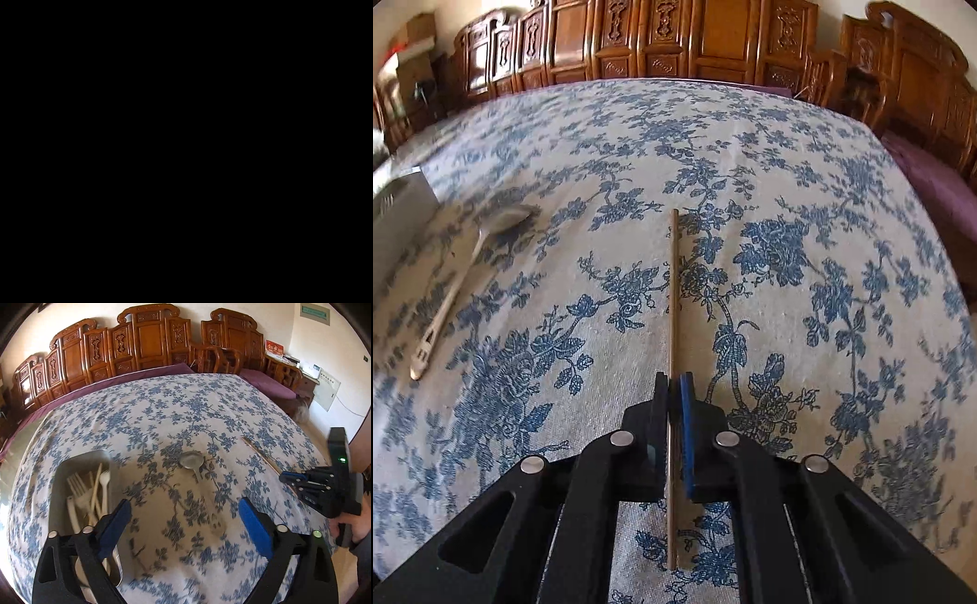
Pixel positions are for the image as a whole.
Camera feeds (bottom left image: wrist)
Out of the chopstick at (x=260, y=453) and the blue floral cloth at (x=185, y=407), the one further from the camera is the blue floral cloth.
